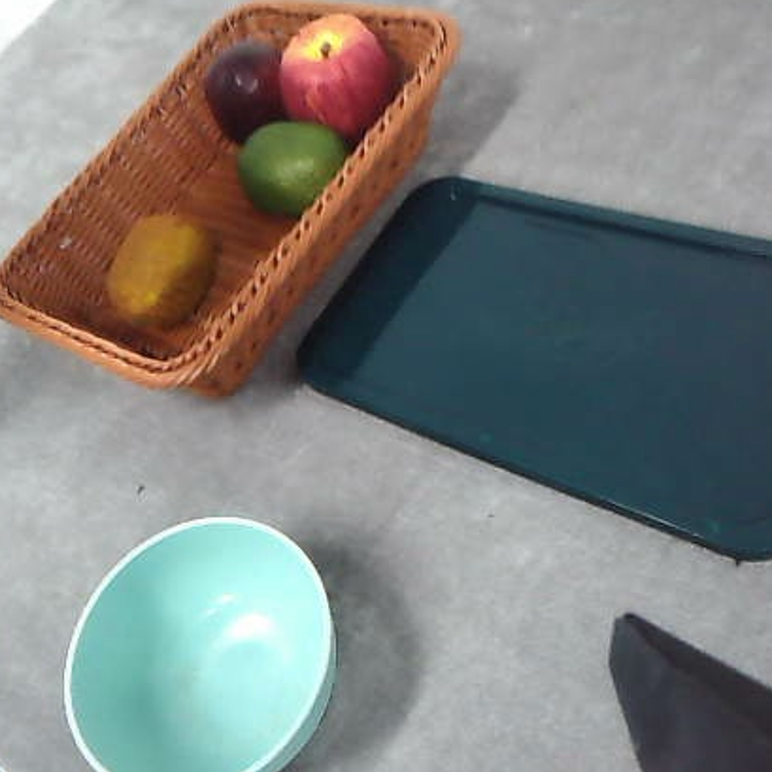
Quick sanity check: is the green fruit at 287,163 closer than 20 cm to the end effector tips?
nope

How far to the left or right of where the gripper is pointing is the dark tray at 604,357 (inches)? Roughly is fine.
6 in to the right, more or less.

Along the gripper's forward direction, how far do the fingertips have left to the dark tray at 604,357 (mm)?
306 mm.

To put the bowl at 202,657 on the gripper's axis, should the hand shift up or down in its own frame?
It's down in the gripper's frame.

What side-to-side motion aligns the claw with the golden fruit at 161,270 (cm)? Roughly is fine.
Probably 8 cm to the left.

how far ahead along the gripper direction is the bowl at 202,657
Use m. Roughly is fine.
Close to 0.24 m.

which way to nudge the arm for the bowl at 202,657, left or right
Easy: left.

